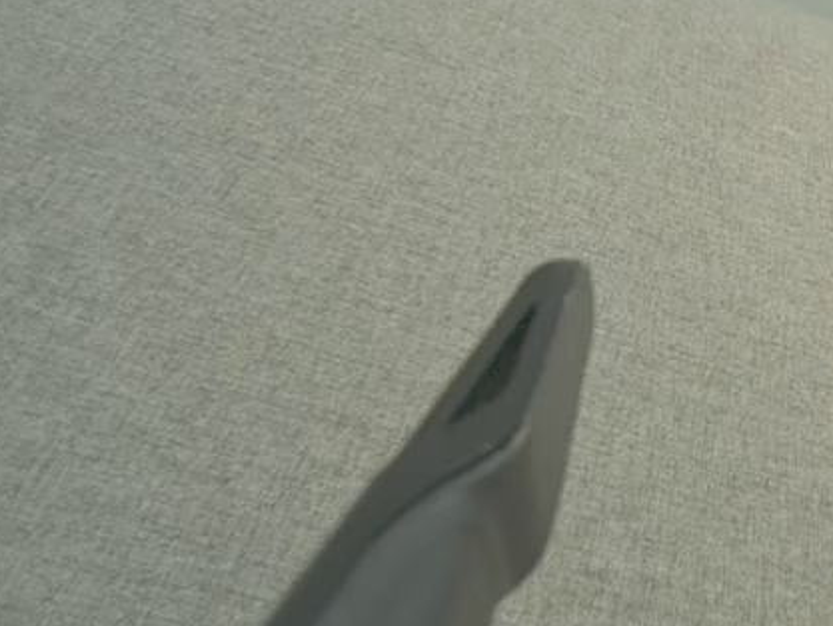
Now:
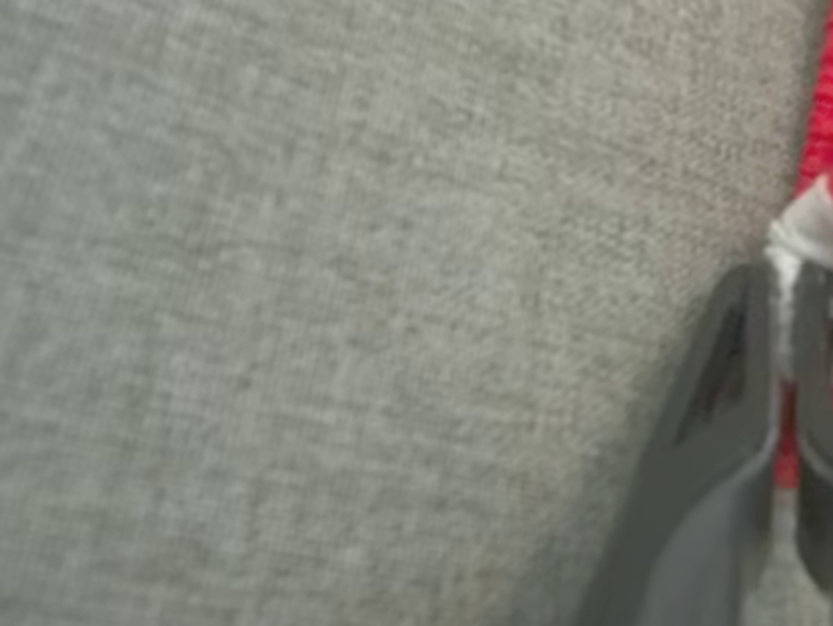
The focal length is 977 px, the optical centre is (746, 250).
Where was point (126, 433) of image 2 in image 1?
out of view
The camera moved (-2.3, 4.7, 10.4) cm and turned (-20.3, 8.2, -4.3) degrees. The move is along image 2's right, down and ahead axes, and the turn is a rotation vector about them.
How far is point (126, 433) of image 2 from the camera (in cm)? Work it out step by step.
Match in image 1: out of view, so can't triangulate
Depth by eye ~ 6.7 cm
